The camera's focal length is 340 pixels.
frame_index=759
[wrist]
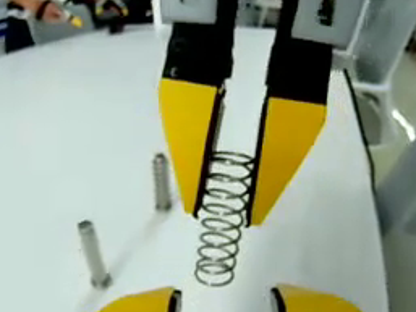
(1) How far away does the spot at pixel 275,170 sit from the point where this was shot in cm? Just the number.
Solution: 11.3
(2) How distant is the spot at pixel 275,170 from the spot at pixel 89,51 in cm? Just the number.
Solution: 110.0
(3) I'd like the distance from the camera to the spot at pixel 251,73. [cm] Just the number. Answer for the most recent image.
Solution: 78.4
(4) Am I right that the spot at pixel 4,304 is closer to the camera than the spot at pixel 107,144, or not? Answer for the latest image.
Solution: Yep.
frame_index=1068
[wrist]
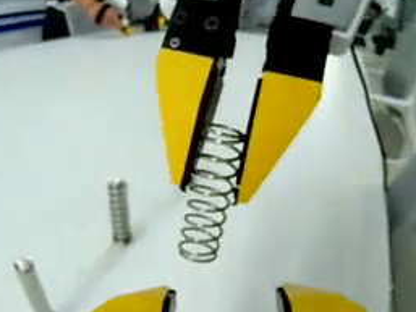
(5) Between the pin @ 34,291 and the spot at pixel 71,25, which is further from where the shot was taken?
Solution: spot at pixel 71,25
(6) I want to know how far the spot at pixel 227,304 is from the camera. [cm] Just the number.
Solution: 22.0
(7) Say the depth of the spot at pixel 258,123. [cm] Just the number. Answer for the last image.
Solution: 11.0
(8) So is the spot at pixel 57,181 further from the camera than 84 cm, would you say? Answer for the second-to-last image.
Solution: Nope.
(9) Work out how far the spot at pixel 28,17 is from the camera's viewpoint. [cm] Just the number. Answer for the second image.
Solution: 210.3
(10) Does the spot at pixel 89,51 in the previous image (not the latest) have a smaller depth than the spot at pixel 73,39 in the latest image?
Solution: Yep.
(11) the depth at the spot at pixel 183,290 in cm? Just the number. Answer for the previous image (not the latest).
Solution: 24.1
